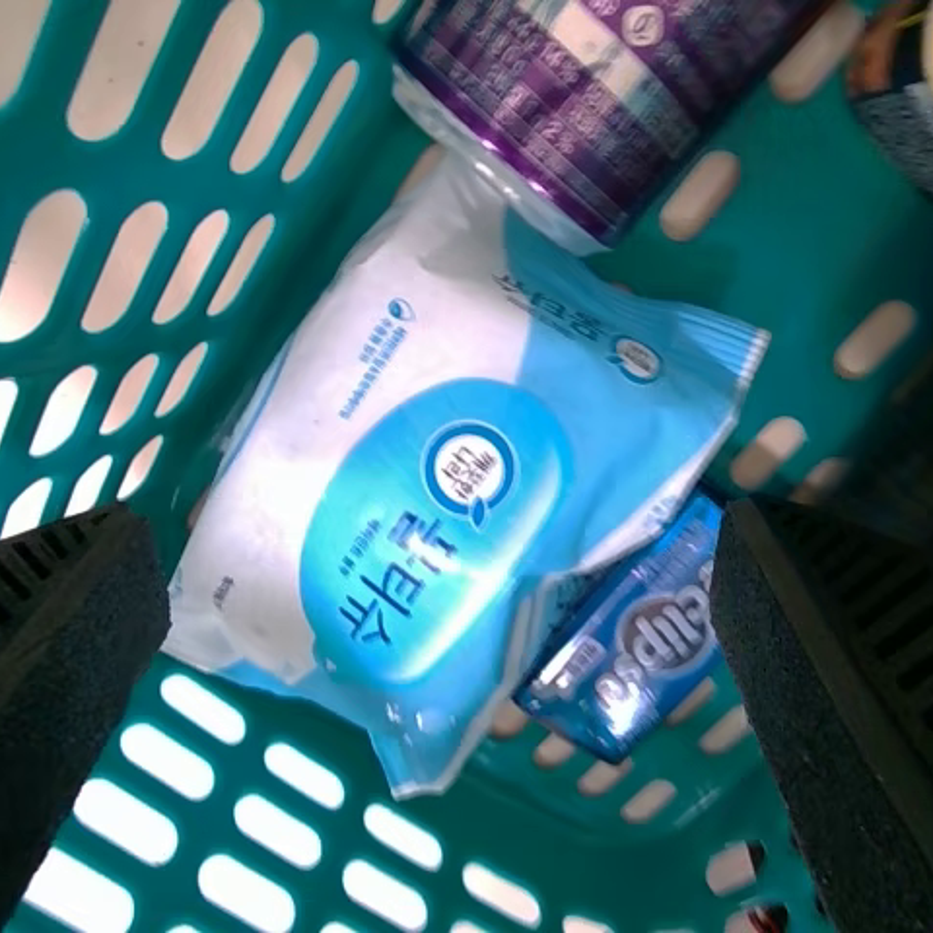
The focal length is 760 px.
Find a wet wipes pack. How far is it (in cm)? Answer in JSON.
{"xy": [368, 409], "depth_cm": 15.7}
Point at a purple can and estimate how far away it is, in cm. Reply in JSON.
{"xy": [601, 107], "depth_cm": 12.4}
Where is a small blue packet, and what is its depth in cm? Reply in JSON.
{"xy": [638, 654], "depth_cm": 19.4}
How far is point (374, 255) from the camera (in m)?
0.148
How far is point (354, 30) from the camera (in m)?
0.133
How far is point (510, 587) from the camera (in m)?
0.163
